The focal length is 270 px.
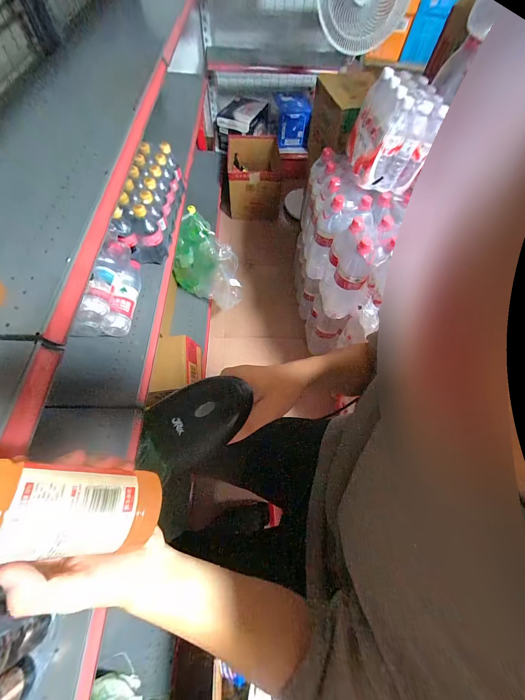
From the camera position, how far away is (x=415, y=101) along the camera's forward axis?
72.6cm

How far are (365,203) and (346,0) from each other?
2.889 feet

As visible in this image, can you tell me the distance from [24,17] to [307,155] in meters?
1.646

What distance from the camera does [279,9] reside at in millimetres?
1707

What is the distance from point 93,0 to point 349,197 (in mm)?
1171

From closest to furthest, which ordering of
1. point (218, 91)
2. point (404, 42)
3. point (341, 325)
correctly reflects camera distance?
point (341, 325) < point (404, 42) < point (218, 91)

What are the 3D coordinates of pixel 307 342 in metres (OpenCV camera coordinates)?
(0.223, -0.037, 1.303)

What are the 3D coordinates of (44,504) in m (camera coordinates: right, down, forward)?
(-0.151, 0.107, 0.184)

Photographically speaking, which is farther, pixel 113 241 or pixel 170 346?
pixel 170 346

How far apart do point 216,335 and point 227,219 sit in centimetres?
94.5

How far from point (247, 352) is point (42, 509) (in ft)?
3.896

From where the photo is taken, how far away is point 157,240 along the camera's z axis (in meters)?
0.753

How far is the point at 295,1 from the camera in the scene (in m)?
1.757

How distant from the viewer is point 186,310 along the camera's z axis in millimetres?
1195

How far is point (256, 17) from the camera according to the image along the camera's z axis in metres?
1.733

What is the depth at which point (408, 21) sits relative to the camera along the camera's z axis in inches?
57.98

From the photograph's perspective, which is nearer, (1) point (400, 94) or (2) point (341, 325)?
(1) point (400, 94)

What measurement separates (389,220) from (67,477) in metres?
0.983

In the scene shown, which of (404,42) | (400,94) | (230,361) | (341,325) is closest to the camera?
(400,94)

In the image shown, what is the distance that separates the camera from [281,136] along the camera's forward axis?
1938mm

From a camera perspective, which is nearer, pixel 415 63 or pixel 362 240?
pixel 362 240

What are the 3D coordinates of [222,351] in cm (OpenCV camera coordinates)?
(-20.0, 0.5, 133.6)

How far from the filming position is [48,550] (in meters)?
0.186
